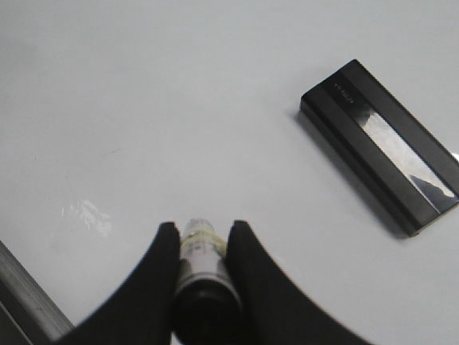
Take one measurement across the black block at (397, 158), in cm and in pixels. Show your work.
True span ≈ 12.0 cm
Edges: (332, 75), (441, 215)
Span in pixels = √((441 − 332)² + (215 − 75)²) = 177 px
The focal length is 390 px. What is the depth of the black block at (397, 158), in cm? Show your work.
Distance = focal length × true span / span in pixels = 390 × 12.0 / 177 = 26.4 cm
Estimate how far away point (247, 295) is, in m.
0.076
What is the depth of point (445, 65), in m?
0.302
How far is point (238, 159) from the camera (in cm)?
32.4
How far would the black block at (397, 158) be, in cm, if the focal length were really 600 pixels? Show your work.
Distance = focal length × true span / span in pixels = 600 × 12.0 / 177 = 40.7 cm
